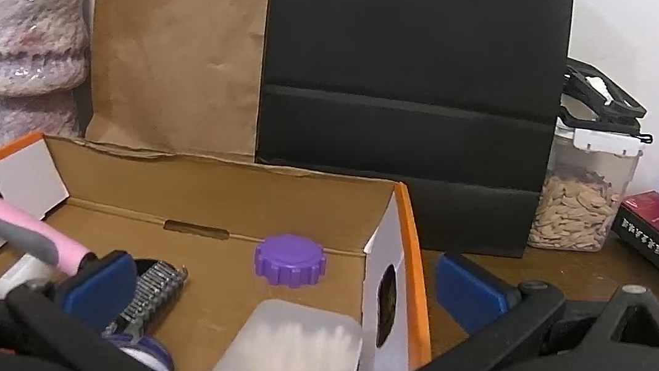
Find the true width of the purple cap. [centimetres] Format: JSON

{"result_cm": 5.2}

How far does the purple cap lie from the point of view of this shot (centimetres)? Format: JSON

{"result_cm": 32.5}

